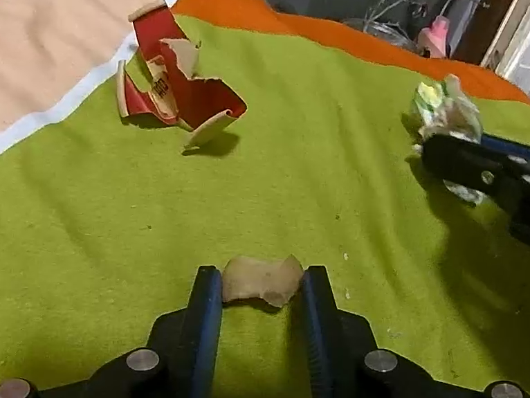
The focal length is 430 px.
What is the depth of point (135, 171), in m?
0.143
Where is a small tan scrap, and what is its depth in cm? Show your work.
Location: (260, 277)
Endpoints: (262, 259), (262, 302)
Span in the image = 302 - 259 = 43 px
True span: about 1.4 cm
Depth = focal length * true span / span in the image = 430 * 1.4 / 43 = 14.0 cm
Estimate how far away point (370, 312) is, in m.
0.132
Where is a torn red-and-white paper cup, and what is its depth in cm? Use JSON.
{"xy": [179, 95], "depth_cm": 15.7}
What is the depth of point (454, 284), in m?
0.149
